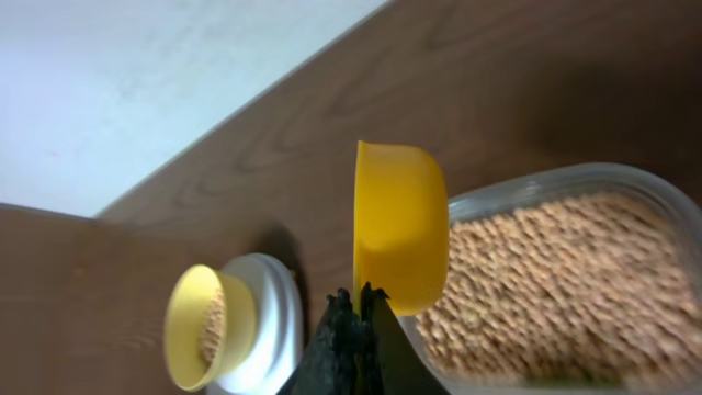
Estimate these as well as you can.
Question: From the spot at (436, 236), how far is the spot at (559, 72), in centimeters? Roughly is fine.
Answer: 24 centimeters

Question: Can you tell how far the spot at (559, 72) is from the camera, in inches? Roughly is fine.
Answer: About 11 inches from the camera.

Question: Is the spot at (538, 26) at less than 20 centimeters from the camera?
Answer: no

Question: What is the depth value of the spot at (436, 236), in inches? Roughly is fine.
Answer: I'd say 4 inches.

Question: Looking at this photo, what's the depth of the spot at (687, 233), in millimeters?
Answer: It's 152 millimeters away.

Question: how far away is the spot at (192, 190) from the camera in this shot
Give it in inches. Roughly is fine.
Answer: About 25 inches.

